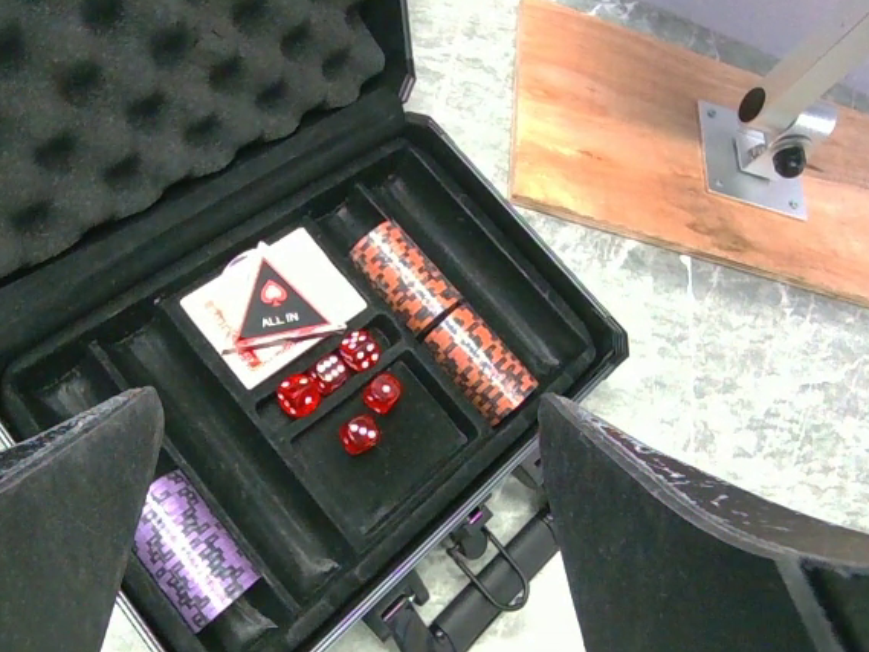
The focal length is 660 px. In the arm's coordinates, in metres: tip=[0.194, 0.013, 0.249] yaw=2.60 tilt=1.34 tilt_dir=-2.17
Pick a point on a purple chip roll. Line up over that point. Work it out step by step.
Purple chip roll: at (197, 565)
Spot straight below the gripper: (247, 534)
Error right in the image ≈ -0.023 m
Error up in the image ≈ -0.018 m
Image right, in the arm's axes = (cos(yaw), sin(yaw)) = (cos(2.60), sin(2.60)) = (-0.857, 0.516)
Image up, in the arm's axes = (-sin(yaw), cos(yaw)) = (-0.516, -0.857)
Move = error right × image right + error up × image up = -0.023 × (-0.857, 0.516) + (-0.018) × (-0.516, -0.857) = (0.029, 0.004) m
New position = tip + move = (0.194, 0.013) + (0.029, 0.004) = (0.223, 0.017) m
Distance to move = √(0.029² + 0.004²) = 0.029 m
Lined up to begin with (within 0.02 m)? 0.029 ≥ 0.02, so no
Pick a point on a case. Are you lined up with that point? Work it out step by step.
Case: at (54, 127)
Spot straight below the gripper: (247, 534)
Error right in the image ≈ -0.116 m
Error up in the image ≈ 0.170 m
Image right, in the arm's axes = (cos(yaw), sin(yaw)) = (cos(2.60), sin(2.60)) = (-0.857, 0.516)
Image up, in the arm's axes = (-sin(yaw), cos(yaw)) = (-0.516, -0.857)
Move = error right × image right + error up × image up = -0.116 × (-0.857, 0.516) + 0.170 × (-0.516, -0.857) = (0.012, -0.206) m
New position = tip + move = (0.194, 0.013) + (0.012, -0.206) = (0.206, -0.193) m
Distance to move = √(0.012² + (-0.206)²) = 0.206 m
Lined up (within 0.02 m)? 0.206 ≥ 0.02, so no
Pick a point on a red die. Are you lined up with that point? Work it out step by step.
Red die: at (297, 390)
Spot straight below the gripper: (247, 534)
Error right in the image ≈ 0.020 m
Error up in the image ≈ 0.080 m
Image right, in the arm's axes = (cos(yaw), sin(yaw)) = (cos(2.60), sin(2.60)) = (-0.857, 0.516)
Image up, in the arm's axes = (-sin(yaw), cos(yaw)) = (-0.516, -0.857)
Move = error right × image right + error up × image up = 0.020 × (-0.857, 0.516) + 0.080 × (-0.516, -0.857) = (-0.058, -0.058) m
New position = tip + move = (0.194, 0.013) + (-0.058, -0.058) = (0.136, -0.045) m
Distance to move = √((-0.058)² + (-0.058)²) = 0.082 m
Lined up (within 0.02 m)? 0.082 ≥ 0.02, so no
